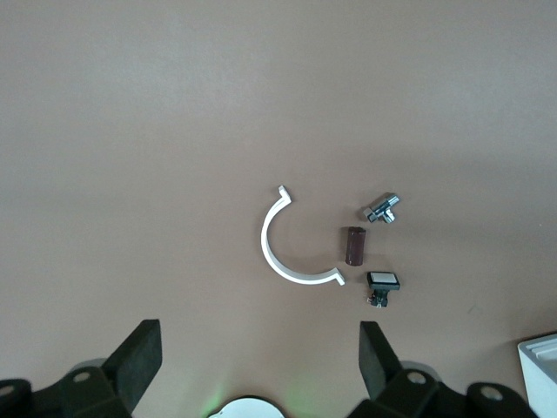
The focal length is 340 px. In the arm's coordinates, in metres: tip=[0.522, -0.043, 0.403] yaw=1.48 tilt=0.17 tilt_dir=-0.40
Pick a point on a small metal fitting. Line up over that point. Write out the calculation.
Small metal fitting: at (379, 211)
Spot straight below the gripper: (287, 189)
Gap right in the image ≈ 0.148 m
Gap up in the image ≈ -0.032 m
Image right, in the arm's axes = (cos(yaw), sin(yaw)) = (cos(1.48), sin(1.48)) = (0.091, 0.996)
Image up, in the arm's axes = (-sin(yaw), cos(yaw)) = (-0.996, 0.091)
Move = gap right × image right + gap up × image up = 0.148 × (0.091, 0.996) + (-0.032) × (-0.996, 0.091) = (0.045, 0.144) m
Goal = tip + move = (0.522, -0.043) + (0.045, 0.144) = (0.567, 0.101) m
Distance to move = √(0.045² + 0.144²) = 0.151 m
Lined up before moving (within 0.02 m)? 0.151 ≥ 0.02, so no
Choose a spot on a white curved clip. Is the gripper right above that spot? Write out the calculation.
White curved clip: at (333, 274)
Spot straight below the gripper: (287, 189)
Gap right in the image ≈ 0.079 m
Gap up in the image ≈ -0.145 m
Image right, in the arm's axes = (cos(yaw), sin(yaw)) = (cos(1.48), sin(1.48)) = (0.091, 0.996)
Image up, in the arm's axes = (-sin(yaw), cos(yaw)) = (-0.996, 0.091)
Move = gap right × image right + gap up × image up = 0.079 × (0.091, 0.996) + (-0.145) × (-0.996, 0.091) = (0.152, 0.065) m
Goal = tip + move = (0.522, -0.043) + (0.152, 0.065) = (0.674, 0.022) m
Distance to move = √(0.152² + 0.065²) = 0.165 m
Lined up (within 0.02 m)? 0.165 ≥ 0.02, so no
